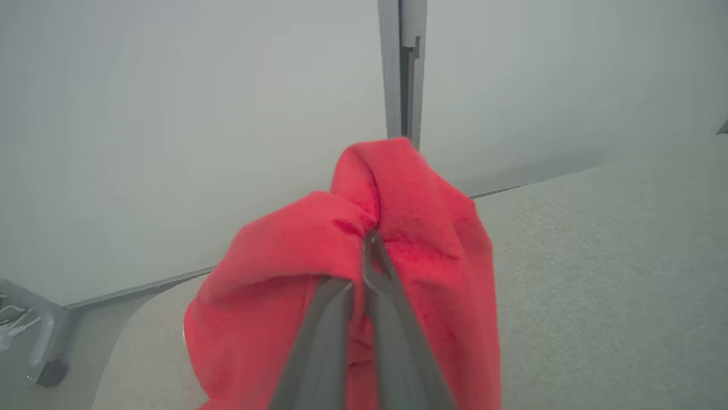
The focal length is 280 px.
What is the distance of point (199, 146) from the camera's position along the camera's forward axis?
0.470 meters

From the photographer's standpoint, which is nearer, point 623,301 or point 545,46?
point 623,301

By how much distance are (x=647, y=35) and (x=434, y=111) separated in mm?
484

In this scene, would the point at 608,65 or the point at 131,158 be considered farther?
the point at 608,65

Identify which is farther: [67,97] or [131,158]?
[131,158]

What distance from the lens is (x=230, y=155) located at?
1.628ft

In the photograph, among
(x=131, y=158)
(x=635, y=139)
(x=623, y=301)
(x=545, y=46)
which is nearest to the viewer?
(x=623, y=301)

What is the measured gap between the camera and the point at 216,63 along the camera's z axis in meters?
0.390

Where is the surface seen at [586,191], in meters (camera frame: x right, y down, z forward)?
(0.313, -0.038, 0.388)

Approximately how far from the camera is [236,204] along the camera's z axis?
0.580 metres

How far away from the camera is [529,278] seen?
0.304m

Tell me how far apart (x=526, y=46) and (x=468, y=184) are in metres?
0.334

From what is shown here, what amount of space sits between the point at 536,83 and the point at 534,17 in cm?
13.7

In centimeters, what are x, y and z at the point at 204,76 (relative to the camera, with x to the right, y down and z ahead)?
(-23.3, -20.7, 39.7)

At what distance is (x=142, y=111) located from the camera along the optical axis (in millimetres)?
406

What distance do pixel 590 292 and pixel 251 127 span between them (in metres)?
0.521

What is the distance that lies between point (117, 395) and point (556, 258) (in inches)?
20.03

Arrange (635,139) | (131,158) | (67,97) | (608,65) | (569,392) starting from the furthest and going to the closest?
1. (635,139)
2. (608,65)
3. (131,158)
4. (67,97)
5. (569,392)

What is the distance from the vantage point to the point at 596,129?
709mm

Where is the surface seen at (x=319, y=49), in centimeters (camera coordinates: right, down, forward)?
(-6.7, -25.5, 41.5)

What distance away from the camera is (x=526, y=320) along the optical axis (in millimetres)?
274

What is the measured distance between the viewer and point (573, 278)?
29.7 cm

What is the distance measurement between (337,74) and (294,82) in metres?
0.071
